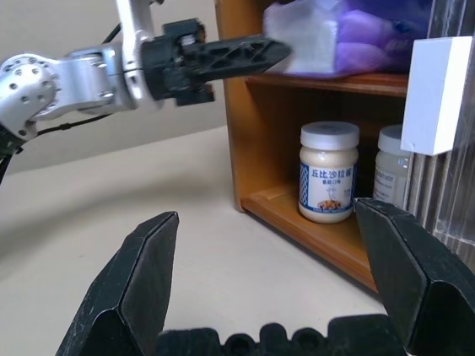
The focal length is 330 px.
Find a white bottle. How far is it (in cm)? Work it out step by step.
Pixel: (328, 153)
Endpoints: (325, 223), (330, 122)
Size in the image = √((330 − 325)² + (223 − 122)²) = 101 px
Actual size ≈ 9.9 cm
Depth = focal length × actual size / size in the image = 330 × 9.9 / 101 = 32.3 cm
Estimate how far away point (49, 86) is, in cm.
26.6
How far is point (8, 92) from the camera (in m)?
0.26
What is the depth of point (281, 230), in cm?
33.7
